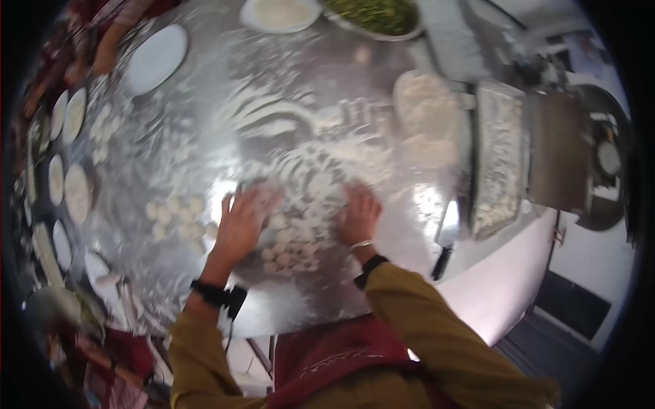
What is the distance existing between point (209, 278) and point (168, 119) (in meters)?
0.360

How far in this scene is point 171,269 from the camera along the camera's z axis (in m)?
0.418

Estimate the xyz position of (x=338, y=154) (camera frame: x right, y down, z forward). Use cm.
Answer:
(3.5, -8.8, 43.8)

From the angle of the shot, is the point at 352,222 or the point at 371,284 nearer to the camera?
the point at 371,284

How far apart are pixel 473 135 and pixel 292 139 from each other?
0.527m

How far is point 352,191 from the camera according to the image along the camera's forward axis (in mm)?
433

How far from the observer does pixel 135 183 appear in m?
0.369

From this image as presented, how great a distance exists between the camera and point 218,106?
38.2 cm

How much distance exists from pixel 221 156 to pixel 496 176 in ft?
2.684

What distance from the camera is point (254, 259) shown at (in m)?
0.438

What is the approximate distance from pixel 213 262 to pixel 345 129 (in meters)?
0.373

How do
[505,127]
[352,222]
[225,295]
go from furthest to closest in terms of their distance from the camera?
1. [505,127]
2. [352,222]
3. [225,295]

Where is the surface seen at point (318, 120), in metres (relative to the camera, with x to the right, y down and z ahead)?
(-0.008, -0.159, 0.419)

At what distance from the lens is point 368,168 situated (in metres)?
0.451

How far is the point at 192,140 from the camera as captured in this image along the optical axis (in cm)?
38.5

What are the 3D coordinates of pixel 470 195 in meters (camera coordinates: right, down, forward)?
(0.454, -0.002, 0.522)

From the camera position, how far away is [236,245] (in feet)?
1.126

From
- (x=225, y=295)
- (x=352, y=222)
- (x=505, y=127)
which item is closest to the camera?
(x=225, y=295)

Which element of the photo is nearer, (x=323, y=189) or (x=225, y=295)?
(x=225, y=295)

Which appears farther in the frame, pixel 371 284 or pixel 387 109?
pixel 387 109

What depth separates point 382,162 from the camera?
45.4 centimetres

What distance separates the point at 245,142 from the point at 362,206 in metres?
0.280

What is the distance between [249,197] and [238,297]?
0.189 m
